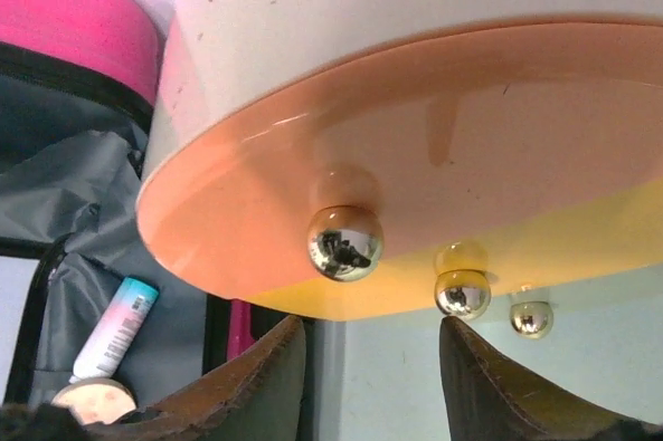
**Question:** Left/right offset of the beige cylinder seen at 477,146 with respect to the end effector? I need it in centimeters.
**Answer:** Close to 2.5 centimeters to the right.

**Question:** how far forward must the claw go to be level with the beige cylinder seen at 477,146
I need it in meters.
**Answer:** Roughly 0.011 meters.

